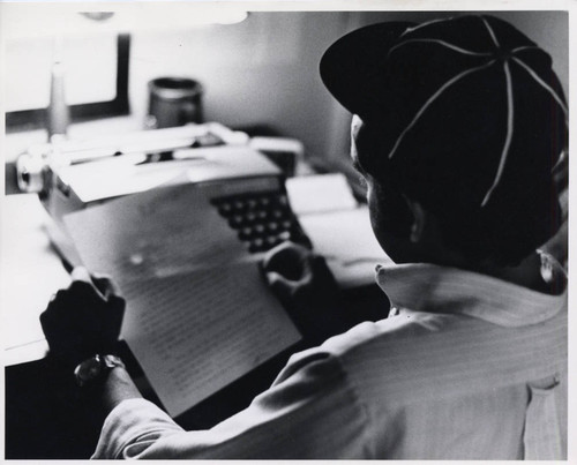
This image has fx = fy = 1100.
| the light colored blouse depth from viewpoint | 1.09 metres |
| the typewriter longest visible dimension | 0.37 metres |
| depth to the typewriter | 1.53 metres |
